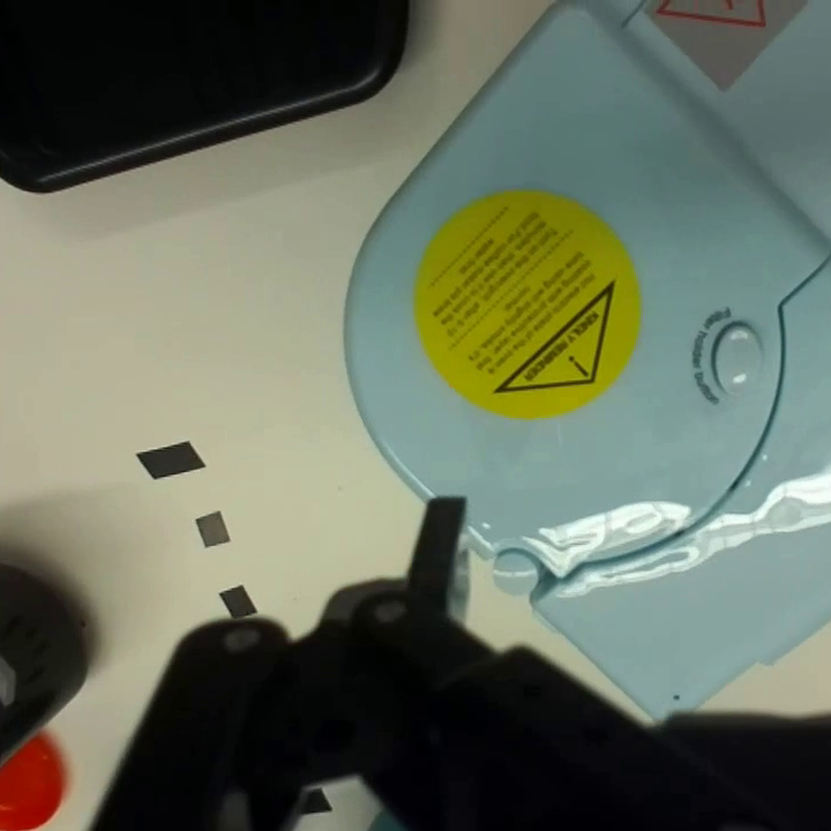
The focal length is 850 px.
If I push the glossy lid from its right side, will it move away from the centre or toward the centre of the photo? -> Toward the centre
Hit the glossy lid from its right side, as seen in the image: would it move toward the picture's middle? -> Yes
